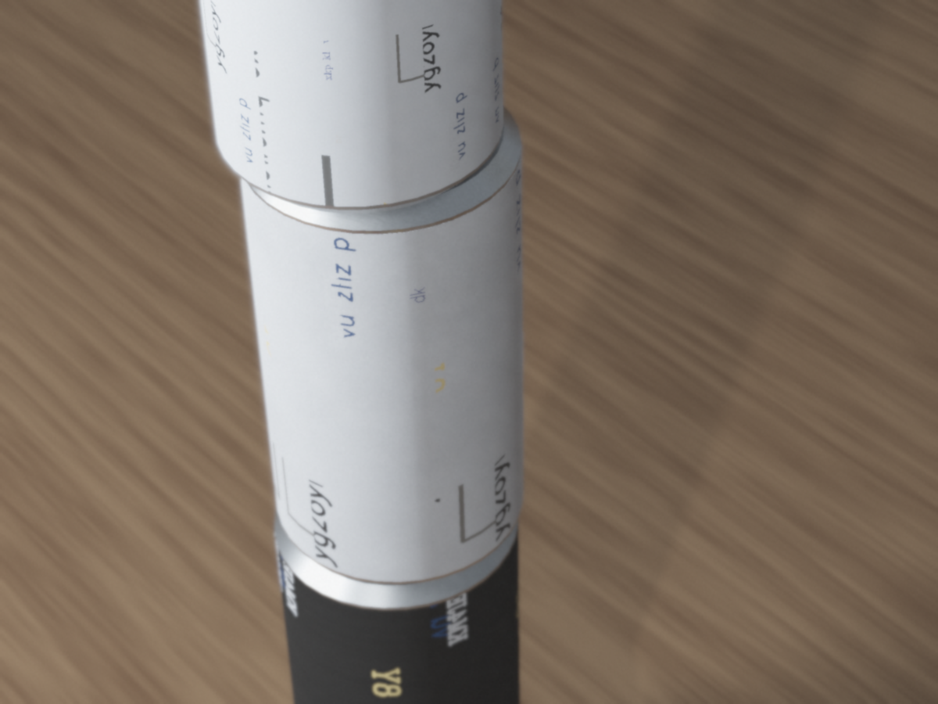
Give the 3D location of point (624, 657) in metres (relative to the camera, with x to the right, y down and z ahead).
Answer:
(0.057, 0.112, 0.790)

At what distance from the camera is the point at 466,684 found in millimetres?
586

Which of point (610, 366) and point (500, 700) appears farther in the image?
point (610, 366)

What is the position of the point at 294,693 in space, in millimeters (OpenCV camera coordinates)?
(-50, 97, 614)

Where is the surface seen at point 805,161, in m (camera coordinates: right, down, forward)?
(0.160, -0.090, 1.022)

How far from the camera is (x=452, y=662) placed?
576 mm

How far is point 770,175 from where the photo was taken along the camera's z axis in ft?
3.327

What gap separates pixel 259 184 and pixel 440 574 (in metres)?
0.128

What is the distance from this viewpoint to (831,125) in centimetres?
104.4

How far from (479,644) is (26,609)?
291 millimetres

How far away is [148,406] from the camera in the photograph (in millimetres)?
900

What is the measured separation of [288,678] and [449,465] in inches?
10.98

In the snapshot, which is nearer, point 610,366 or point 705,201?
point 610,366

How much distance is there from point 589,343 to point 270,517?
0.166 metres

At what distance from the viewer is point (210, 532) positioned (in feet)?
2.768

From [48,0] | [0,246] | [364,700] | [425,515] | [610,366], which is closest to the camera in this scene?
[425,515]

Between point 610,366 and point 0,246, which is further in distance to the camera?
point 0,246

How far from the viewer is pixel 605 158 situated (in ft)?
3.371

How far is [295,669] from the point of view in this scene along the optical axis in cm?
60.1

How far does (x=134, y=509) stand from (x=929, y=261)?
1.213 ft

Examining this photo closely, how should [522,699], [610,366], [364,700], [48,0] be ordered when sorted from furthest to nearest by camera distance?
[48,0] → [610,366] → [522,699] → [364,700]

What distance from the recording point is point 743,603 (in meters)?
0.809

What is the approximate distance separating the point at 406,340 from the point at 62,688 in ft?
1.111
